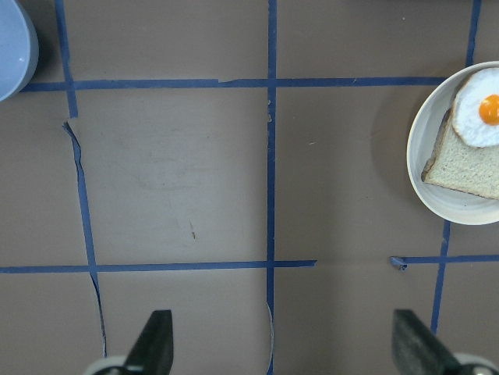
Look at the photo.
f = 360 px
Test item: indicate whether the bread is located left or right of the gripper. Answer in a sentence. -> I'd say right.
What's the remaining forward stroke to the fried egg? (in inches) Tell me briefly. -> Roughly 11.0 inches ahead of the tips.
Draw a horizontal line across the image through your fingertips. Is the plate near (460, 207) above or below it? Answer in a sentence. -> In the image, the plate near (460, 207) is above the fingertips.
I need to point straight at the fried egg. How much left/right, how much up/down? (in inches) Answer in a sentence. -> Go 9.8 inches right and 4.7 inches up.
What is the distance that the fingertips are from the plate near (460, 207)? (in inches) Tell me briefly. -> 16.0 inches in a straight line.
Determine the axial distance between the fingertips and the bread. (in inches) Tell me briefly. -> 11.7 inches ahead.
